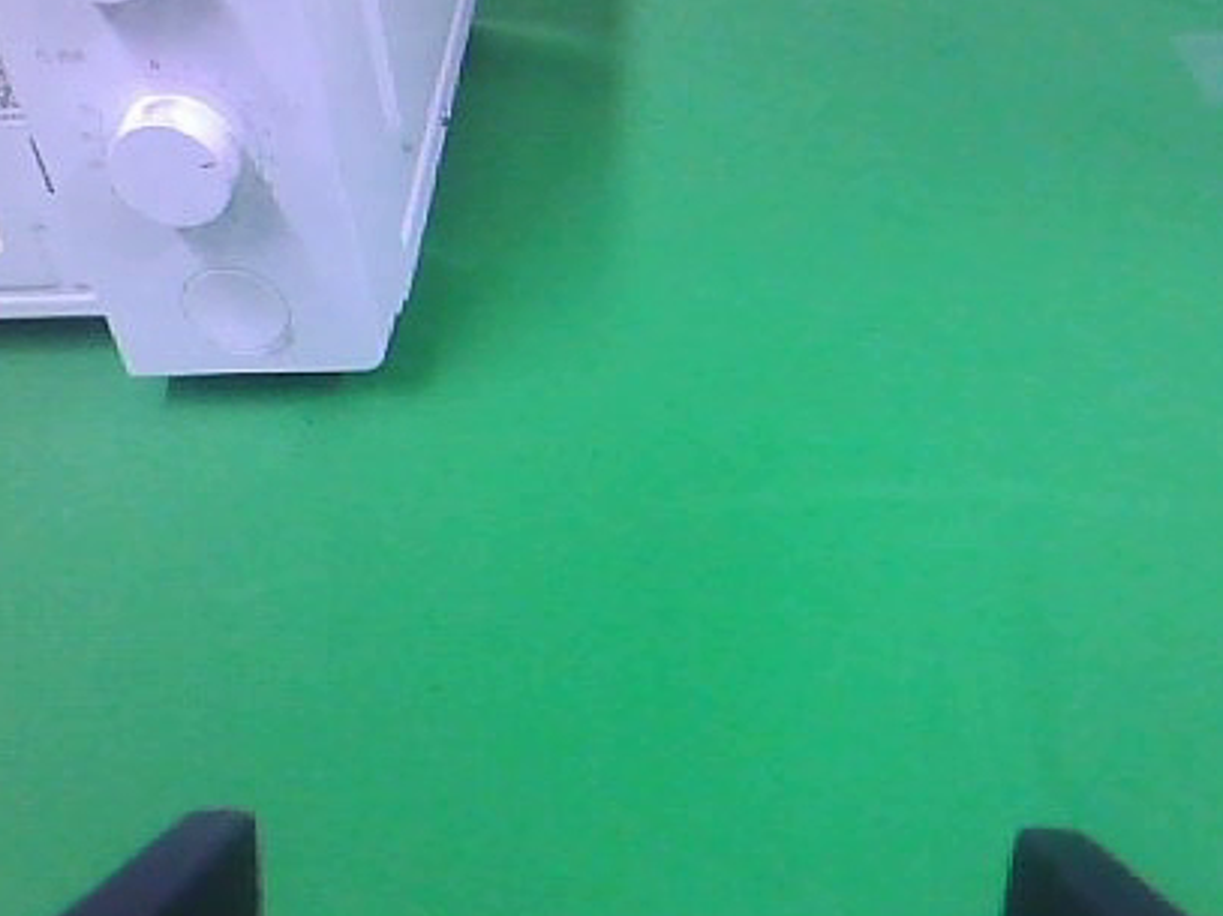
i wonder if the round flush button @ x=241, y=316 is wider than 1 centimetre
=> Yep
